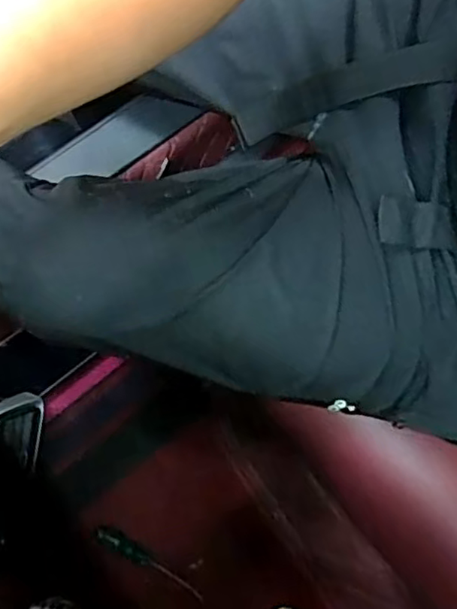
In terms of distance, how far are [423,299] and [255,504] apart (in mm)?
415

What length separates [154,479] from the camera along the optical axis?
0.757 metres

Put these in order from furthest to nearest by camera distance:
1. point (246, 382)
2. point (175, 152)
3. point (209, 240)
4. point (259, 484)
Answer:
point (259, 484), point (175, 152), point (246, 382), point (209, 240)

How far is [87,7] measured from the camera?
21.0 cm

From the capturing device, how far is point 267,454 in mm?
746

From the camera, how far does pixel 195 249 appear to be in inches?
15.42

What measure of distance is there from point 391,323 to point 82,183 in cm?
24.3

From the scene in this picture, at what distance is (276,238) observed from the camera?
1.337 ft

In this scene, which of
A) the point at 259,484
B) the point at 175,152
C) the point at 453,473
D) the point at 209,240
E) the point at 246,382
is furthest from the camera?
the point at 259,484

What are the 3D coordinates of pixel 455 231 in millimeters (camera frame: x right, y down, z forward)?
(159, -56, 441)

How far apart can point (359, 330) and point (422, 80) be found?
0.617 feet

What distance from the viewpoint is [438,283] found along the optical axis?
437 millimetres

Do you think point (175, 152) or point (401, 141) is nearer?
point (401, 141)

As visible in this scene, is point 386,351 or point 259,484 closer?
point 386,351

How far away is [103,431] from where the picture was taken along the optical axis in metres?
0.742

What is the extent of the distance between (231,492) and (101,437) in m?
0.167

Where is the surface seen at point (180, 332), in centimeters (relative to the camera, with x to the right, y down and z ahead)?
(-3.3, 1.6, 39.8)

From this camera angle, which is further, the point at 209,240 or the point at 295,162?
the point at 295,162

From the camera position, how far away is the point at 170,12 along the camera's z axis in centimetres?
25.1

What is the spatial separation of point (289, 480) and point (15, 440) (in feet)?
1.043

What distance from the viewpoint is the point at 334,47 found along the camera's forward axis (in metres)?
0.451

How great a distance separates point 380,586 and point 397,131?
1.740 feet

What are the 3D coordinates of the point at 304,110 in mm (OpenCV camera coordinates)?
(62, -156, 460)
